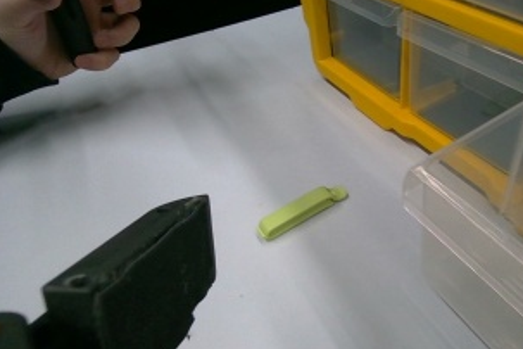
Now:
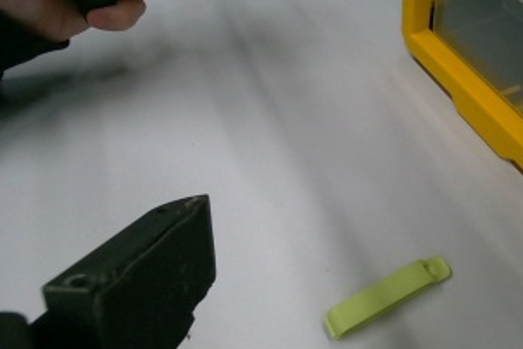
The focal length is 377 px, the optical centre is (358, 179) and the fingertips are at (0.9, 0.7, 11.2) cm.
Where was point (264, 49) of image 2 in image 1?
[212, 84]
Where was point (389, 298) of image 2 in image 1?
[302, 207]
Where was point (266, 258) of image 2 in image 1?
[215, 204]
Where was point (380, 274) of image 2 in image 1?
[296, 197]
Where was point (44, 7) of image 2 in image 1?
[44, 52]
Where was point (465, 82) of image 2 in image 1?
[356, 84]
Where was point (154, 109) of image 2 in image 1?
[126, 127]
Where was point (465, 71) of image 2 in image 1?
[356, 78]
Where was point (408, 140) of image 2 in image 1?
[320, 127]
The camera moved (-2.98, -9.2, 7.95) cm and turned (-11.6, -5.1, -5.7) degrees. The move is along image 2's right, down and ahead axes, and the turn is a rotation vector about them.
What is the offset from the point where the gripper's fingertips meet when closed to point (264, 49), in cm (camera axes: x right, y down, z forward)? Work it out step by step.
Same point in image 1: (212, 84)
Lens distortion: small
Corrected for the turn = (212, 84) rotated by (11.6, 5.1, 5.7) degrees = (254, -12)
Shift in y = -12 − 49 = -61 px
Pixels from centre = -12 − 179 = -191 px
Depth = (focal length × move down − pixels from centre × move ahead) / shift = (377 × (-9.2) − (-191) × 7.95) / (-61) = (-3468.4 − (-1518.45)) / (-61) = -1949.95 / (-61) = 32.0 cm
Right of the camera = (x − centre x) × depth / focal length = (264 − 358) × 32.0 / 377 = -8.0 cm
Down from the camera = (y − centre y) × depth / focal length = (49 − 179) × 32.0 / 377 = -11.0 cm
From the fingertips = (right, down, depth) − fingertips = (-8.0, -11.0, 32.0) − (0.9, 0.7, 11.2) = (-8.9, -11.7, 20.8) cm
Between the fingers? no
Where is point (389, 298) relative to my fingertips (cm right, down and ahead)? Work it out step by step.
Same point in image 1: (302, 207)
Lens distortion: small
Corrected for the turn = (302, 207) rotated by (11.6, 5.1, 5.7) degrees = (337, 126)
Shift in y = 126 − 298 = -172 px
Pixels from centre = 126 − 179 = -53 px
Depth = (focal length × move down − pixels from centre × move ahead) / shift = (377 × (-9.2) − (-53) × 7.95) / (-172) = (-3468.4 − (-421.35)) / (-172) = -3047.05 / (-172) = 17.7 cm
Right of the camera = (x − centre x) × depth / focal length = (389 − 358) × 17.7 / 377 = 1.5 cm
Down from the camera = (y − centre y) × depth / focal length = (298 − 179) × 17.7 / 377 = 5.6 cm
From the fingertips = (right, down, depth) − fingertips = (1.5, 5.6, 17.7) − (0.9, 0.7, 11.2) = (0.6, 4.9, 6.5) cm
Between the fingers? no
